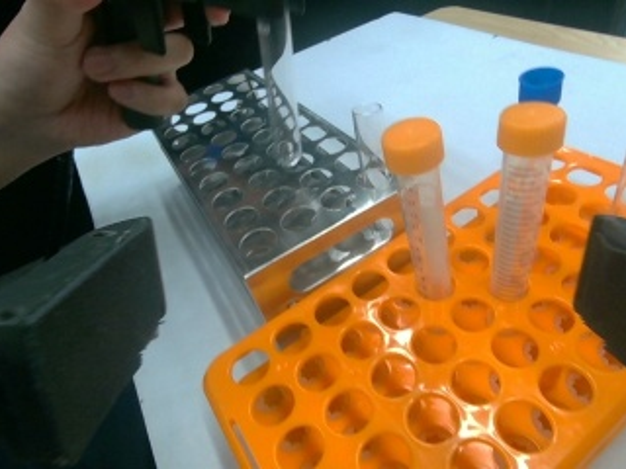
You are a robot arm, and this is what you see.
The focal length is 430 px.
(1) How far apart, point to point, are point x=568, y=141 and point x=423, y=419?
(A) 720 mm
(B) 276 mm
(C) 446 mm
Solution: B
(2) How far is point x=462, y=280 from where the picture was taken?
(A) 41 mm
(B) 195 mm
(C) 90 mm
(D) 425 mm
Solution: B
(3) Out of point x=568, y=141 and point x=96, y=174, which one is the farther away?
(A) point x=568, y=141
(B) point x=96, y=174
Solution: B
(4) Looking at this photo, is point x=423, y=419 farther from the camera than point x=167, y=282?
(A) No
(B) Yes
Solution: A
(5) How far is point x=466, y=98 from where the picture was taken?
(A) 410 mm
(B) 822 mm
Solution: A
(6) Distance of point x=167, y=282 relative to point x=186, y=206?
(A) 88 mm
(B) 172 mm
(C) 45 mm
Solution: A
